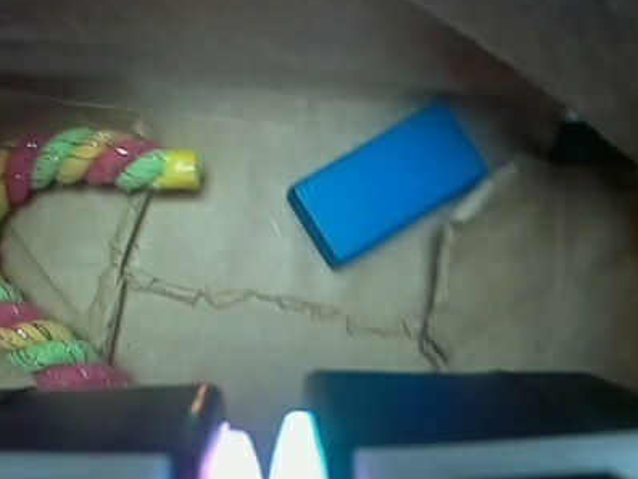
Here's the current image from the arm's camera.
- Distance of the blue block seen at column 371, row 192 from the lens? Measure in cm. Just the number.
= 16.9
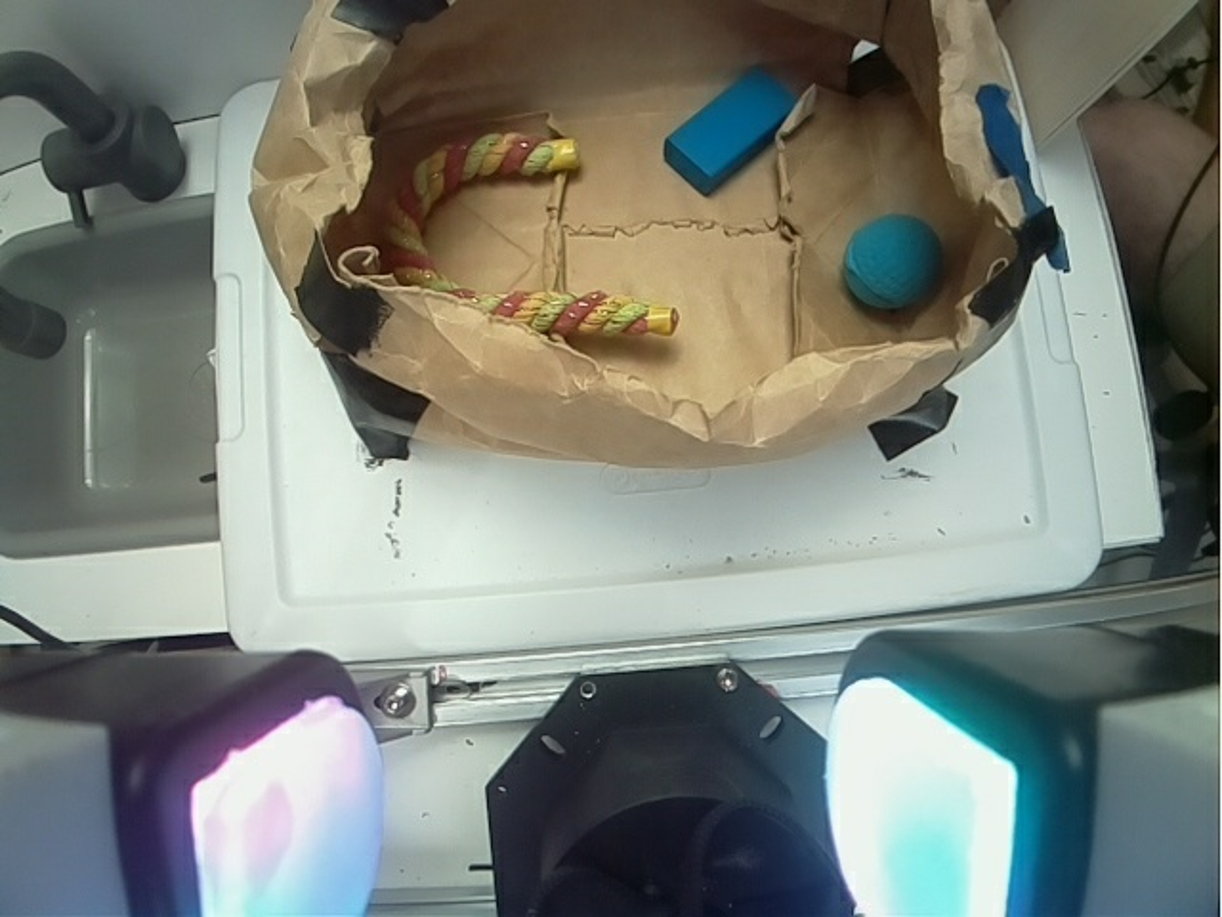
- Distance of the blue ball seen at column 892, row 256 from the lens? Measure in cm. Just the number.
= 25.8
